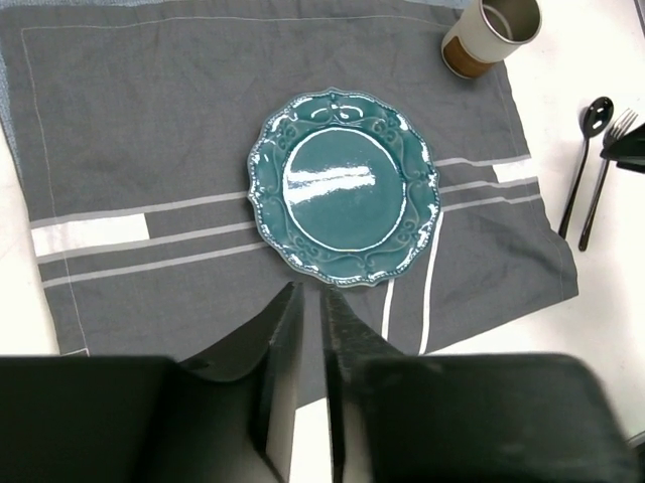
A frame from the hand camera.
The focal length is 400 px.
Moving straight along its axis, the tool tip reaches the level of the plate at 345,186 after 22.5 cm.
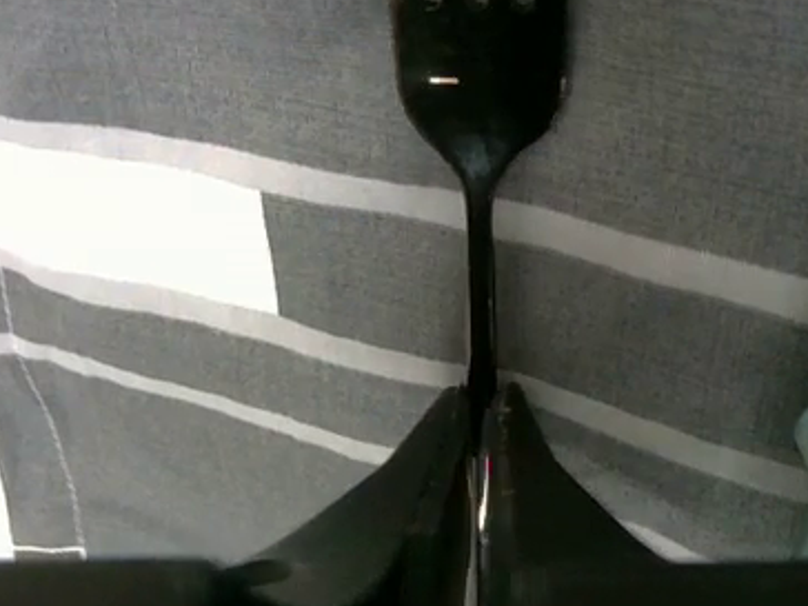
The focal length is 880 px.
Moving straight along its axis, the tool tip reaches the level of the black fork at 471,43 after 1.5 cm.
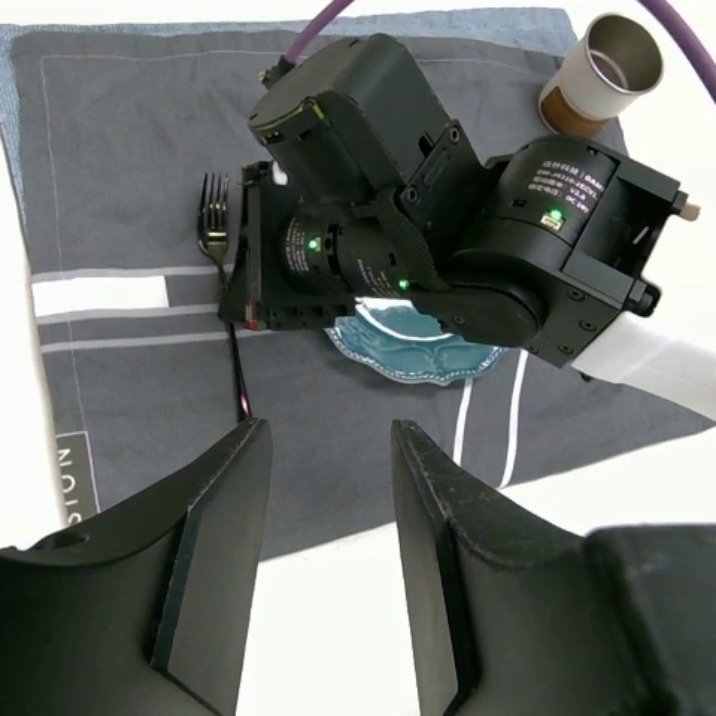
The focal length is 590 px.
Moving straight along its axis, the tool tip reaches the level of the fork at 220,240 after 26.5 cm.
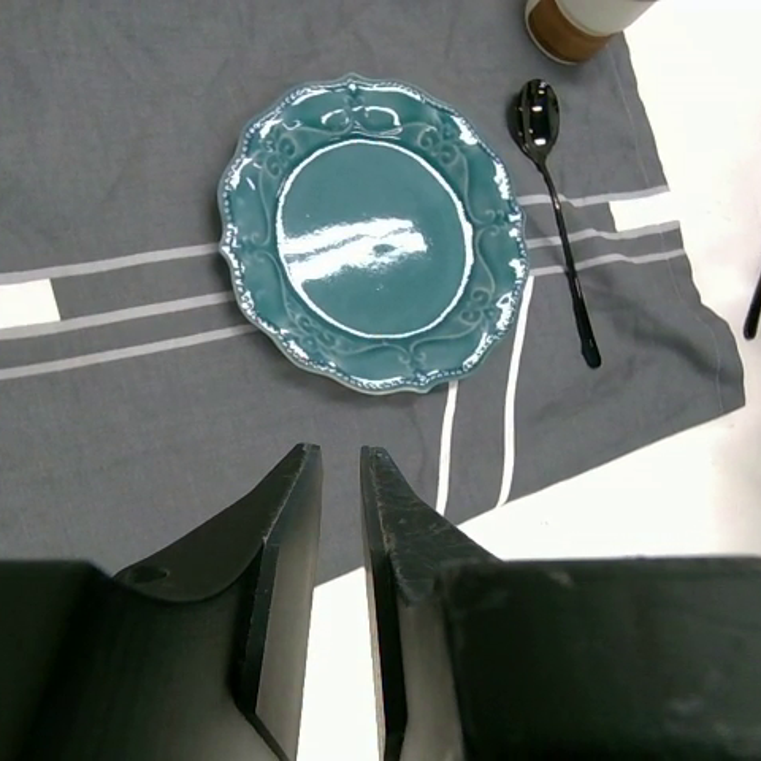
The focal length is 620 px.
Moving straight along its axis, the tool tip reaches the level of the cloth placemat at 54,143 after 24.3 cm.
